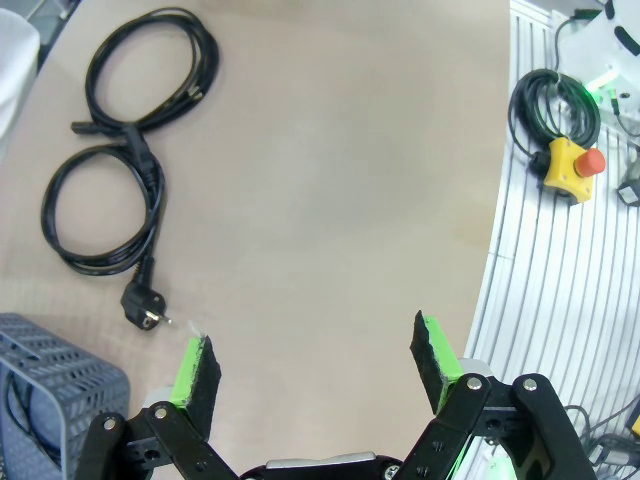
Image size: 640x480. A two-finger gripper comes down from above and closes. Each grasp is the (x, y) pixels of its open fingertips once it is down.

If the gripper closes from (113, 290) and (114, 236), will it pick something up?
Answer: Yes

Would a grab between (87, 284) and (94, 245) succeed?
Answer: Yes

